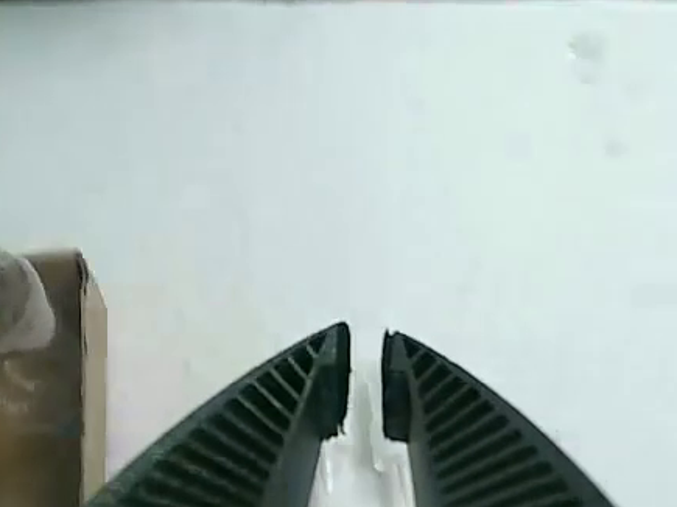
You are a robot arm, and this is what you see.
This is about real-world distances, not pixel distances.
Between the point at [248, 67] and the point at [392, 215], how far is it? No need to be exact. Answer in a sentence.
In the real scene, the point at [392, 215] and the point at [248, 67] are separated by 14 cm, point to point.

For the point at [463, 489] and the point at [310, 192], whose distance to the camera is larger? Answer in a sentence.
Of the two, the point at [463, 489] and the point at [310, 192], the farther is the point at [310, 192].

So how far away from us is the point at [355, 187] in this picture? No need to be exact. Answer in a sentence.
Relative to the camera, the point at [355, 187] sits at a depth of 38 cm.

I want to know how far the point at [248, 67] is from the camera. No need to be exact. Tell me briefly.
The point at [248, 67] is at a depth of 43 cm.

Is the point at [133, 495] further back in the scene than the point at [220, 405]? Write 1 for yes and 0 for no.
0

